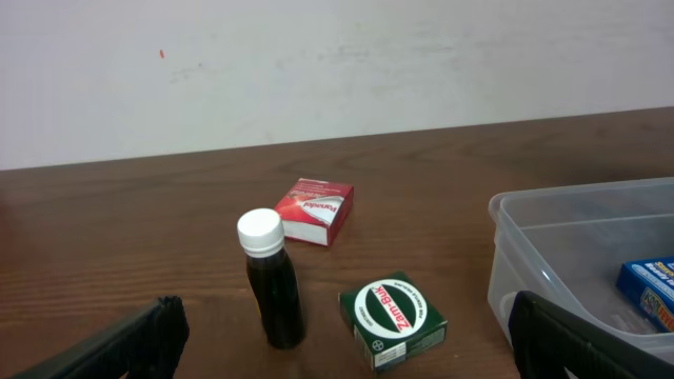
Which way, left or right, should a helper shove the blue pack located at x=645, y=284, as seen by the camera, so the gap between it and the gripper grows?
right

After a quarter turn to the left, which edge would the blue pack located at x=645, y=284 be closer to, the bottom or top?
top

